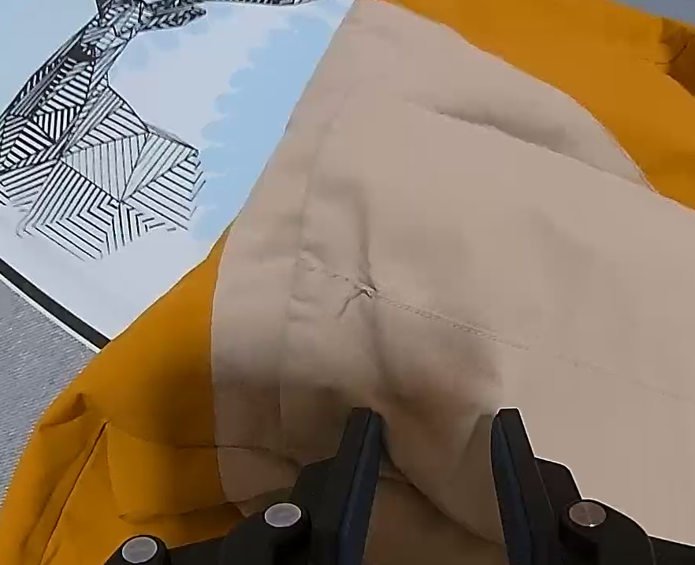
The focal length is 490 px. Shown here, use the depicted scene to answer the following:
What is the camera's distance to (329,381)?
0.382 ft

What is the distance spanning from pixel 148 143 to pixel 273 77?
0.053m

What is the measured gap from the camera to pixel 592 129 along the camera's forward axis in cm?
14.0

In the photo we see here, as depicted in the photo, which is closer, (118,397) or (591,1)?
(118,397)

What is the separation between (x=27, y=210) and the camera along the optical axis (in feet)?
0.490

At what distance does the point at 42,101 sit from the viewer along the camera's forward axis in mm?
164

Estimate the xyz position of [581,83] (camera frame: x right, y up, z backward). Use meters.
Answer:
(0.080, 0.072, -0.147)

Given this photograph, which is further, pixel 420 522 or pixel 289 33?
pixel 289 33

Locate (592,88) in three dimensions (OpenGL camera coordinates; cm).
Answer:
(8.4, 7.1, -14.7)

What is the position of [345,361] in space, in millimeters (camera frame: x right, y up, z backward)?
(-1, -19, -116)

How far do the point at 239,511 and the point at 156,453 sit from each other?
2.7cm

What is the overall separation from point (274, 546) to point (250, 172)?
124mm

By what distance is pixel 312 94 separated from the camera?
148mm

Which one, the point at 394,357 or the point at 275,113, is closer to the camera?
the point at 394,357

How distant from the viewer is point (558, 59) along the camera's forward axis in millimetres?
152

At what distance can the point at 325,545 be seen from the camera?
0.237ft

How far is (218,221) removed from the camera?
15.6 cm

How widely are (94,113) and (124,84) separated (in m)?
0.017

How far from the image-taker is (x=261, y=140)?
0.546 feet

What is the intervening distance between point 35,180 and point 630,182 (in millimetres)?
214

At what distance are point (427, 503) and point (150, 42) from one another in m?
0.199
